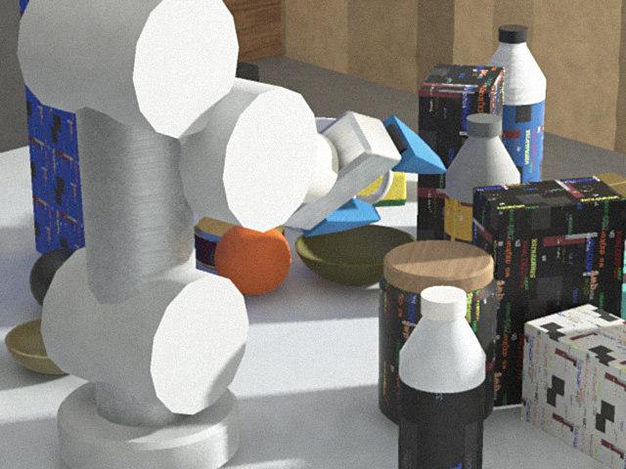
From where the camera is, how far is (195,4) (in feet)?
3.643

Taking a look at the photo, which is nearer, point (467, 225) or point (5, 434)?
point (5, 434)

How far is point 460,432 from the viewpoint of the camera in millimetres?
1147

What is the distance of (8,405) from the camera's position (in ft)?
4.331

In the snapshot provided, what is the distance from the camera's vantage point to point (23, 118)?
6.401 ft

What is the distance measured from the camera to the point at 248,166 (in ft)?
3.774

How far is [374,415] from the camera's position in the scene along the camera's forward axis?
130.0 cm

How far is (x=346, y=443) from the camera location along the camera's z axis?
125.7 centimetres

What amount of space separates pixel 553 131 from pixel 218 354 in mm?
3835

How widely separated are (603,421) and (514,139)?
0.571 meters

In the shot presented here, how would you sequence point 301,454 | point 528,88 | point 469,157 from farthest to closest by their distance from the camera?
point 528,88 → point 469,157 → point 301,454

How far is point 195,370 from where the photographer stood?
46.83 inches

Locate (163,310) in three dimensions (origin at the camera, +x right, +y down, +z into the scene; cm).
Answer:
(-10.0, 5.1, 115.3)

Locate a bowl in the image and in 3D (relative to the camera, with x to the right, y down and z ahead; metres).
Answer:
(351,252), at (0.036, 0.017, 1.606)

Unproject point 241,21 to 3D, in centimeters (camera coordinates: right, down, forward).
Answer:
(-23.8, -70.9, 569.0)

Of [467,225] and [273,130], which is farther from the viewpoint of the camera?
[467,225]

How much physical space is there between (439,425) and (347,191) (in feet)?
0.830

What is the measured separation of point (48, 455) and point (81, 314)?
0.398 feet
